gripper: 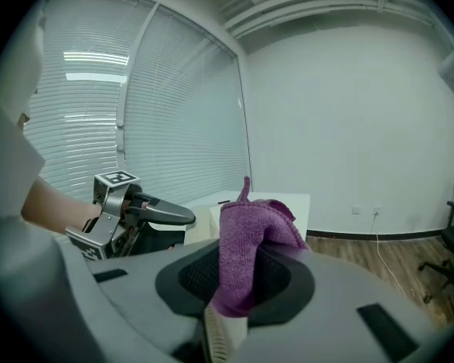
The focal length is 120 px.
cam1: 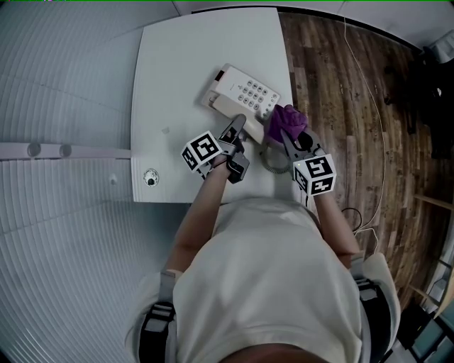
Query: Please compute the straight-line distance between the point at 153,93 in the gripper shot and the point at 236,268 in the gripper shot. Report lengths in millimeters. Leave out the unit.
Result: 821
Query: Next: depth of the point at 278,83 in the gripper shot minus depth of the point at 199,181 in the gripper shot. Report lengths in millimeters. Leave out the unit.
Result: 171
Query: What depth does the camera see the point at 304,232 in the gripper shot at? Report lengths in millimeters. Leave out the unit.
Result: 254
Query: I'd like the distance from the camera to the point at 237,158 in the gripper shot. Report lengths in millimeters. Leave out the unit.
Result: 1129
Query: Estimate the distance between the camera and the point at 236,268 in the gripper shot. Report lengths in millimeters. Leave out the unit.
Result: 64
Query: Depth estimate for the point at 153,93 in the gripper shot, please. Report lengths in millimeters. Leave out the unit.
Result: 507
